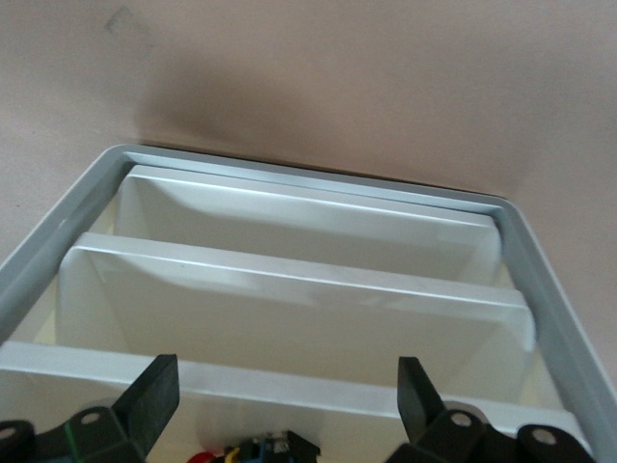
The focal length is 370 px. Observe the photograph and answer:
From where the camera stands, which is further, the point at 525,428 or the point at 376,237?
the point at 376,237

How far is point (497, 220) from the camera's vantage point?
25.7 centimetres

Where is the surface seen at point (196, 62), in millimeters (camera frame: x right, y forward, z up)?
(-68, 219, 102)

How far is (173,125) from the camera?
250 millimetres

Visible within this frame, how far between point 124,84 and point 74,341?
15.7 centimetres

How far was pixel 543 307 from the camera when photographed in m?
0.202

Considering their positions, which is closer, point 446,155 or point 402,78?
point 402,78

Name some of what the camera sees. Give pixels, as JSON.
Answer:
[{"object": "red button", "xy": [204, 455]}]

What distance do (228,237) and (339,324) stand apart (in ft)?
0.351

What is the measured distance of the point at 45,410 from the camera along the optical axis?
0.173 metres

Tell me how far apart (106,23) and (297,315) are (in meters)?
0.199

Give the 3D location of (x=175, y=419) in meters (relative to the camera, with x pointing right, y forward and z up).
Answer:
(-0.064, 0.175, -0.087)

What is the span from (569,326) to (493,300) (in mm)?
37

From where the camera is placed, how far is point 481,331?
220 millimetres

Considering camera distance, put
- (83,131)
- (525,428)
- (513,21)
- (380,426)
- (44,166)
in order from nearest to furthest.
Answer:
(525,428) < (380,426) < (513,21) < (83,131) < (44,166)

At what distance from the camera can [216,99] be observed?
0.235 m

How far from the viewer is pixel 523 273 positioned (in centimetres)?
22.3

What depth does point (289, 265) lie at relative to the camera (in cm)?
20.8
